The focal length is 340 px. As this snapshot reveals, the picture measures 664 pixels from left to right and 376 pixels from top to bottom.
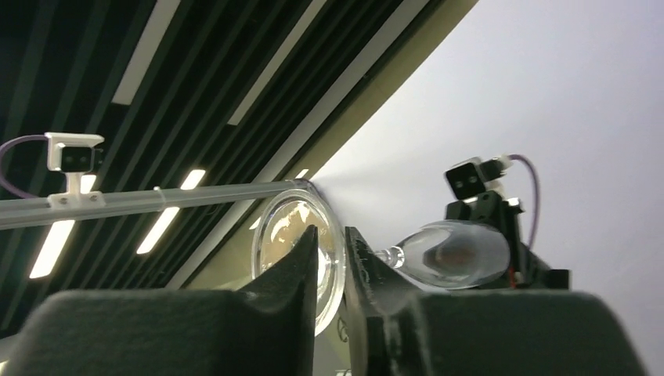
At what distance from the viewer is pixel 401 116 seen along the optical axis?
87.0cm

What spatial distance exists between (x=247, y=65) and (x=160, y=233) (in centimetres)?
180.5

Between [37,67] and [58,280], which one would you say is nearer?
[37,67]

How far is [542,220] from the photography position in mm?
705

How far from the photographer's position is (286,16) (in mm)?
1891

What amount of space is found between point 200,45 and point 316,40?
2.458ft

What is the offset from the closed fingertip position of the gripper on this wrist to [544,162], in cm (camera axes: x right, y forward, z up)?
(43.5, 54.7, 7.9)

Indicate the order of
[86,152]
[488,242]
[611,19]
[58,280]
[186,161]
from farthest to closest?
[58,280]
[186,161]
[611,19]
[86,152]
[488,242]

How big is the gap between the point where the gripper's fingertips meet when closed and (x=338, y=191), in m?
0.84

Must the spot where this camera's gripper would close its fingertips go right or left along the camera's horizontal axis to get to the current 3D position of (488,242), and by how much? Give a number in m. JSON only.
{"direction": "right", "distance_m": 0.136}

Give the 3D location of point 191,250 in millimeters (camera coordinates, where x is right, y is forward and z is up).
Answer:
(-1540, 3614, -625)

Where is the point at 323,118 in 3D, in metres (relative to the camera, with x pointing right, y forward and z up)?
(-0.091, 2.707, 0.585)

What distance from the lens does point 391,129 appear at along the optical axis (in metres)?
0.89

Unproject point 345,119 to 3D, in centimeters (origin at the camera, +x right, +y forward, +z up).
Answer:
(8.3, 267.1, 57.0)

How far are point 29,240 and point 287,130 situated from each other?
1.91 meters

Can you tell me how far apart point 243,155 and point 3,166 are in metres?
1.40

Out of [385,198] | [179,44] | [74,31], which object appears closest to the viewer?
[385,198]

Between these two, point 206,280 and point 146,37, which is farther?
point 206,280

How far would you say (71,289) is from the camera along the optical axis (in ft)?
9.51

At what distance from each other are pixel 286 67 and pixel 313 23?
331 mm

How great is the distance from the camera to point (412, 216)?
867 millimetres

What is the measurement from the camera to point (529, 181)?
71.3 centimetres

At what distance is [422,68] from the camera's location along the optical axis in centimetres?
83.0

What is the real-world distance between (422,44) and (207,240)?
108.74 inches

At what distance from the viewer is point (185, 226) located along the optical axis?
3169 mm

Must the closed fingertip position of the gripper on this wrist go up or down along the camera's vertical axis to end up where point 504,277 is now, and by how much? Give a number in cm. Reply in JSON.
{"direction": "down", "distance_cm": 6.2}

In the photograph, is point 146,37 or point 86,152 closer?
point 86,152
